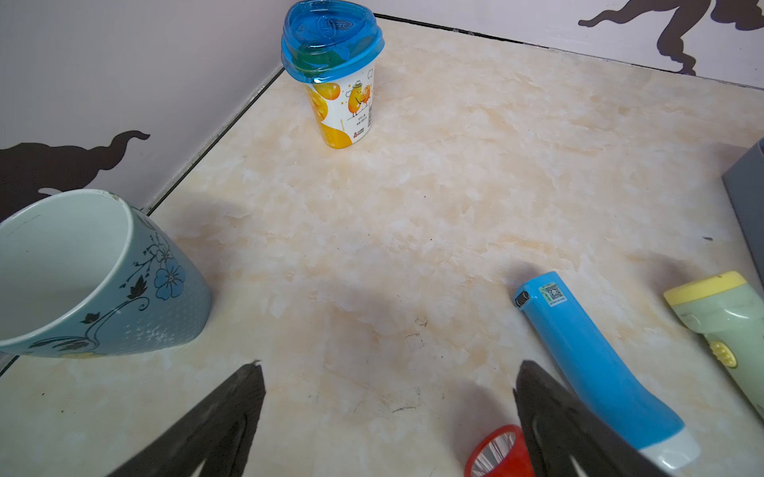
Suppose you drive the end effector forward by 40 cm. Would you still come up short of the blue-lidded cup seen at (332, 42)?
no
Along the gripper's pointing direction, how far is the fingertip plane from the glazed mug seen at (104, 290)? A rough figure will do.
about 0.04 m
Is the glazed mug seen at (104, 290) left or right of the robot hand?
left
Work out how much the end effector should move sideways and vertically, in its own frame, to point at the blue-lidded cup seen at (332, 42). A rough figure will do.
0.04 m left, then 0.12 m up
